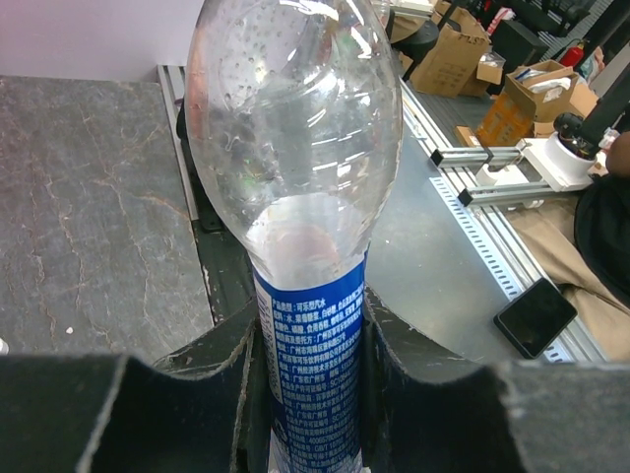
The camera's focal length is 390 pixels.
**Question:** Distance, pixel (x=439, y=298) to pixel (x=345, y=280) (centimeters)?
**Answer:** About 53.6 centimeters

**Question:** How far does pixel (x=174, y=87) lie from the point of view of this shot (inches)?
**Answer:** About 28.1 inches

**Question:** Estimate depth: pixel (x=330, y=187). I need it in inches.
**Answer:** About 3.5 inches

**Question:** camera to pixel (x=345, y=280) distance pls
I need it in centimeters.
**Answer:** About 9.3 centimeters

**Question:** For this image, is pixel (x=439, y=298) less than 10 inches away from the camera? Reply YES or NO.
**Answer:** NO

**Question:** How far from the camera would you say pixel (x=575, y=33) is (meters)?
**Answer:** About 3.316 meters

